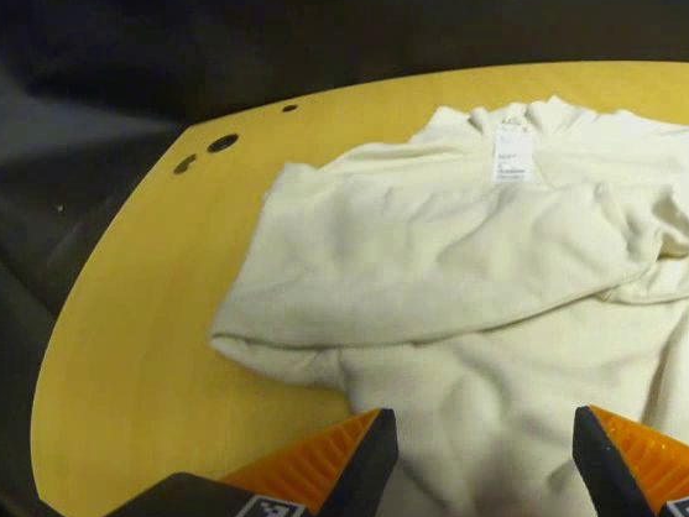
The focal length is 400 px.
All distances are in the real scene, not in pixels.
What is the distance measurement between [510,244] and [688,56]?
2.336 feet

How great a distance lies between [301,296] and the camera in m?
0.267

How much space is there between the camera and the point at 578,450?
106 millimetres

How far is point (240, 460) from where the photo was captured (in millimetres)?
214

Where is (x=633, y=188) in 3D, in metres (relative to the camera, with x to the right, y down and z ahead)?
(0.216, -0.061, 0.237)

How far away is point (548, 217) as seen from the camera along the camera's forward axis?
0.786 feet

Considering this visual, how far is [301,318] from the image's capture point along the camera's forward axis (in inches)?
9.84

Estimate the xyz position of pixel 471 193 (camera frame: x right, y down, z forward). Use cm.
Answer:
(9.7, -5.8, 29.1)

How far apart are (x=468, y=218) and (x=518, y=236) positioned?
0.042 meters

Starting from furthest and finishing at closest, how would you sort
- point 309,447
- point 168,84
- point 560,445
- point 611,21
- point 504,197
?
point 168,84 > point 611,21 > point 504,197 > point 560,445 > point 309,447

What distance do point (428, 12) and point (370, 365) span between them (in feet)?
1.857

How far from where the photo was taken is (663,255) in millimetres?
194

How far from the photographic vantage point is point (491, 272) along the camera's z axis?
220 mm

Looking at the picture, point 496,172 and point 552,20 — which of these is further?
point 552,20

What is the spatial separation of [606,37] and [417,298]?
2.102ft

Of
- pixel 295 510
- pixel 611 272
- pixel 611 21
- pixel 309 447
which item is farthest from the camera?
pixel 611 21

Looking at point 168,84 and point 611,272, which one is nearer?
point 611,272

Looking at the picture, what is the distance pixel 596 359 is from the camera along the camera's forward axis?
0.164m

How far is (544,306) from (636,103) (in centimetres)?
41.6

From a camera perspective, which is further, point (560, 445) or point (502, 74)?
point (502, 74)

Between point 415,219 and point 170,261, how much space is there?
0.903 ft

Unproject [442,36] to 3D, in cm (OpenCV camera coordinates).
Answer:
(12.6, -40.0, 52.5)

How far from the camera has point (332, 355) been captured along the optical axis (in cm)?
23.1
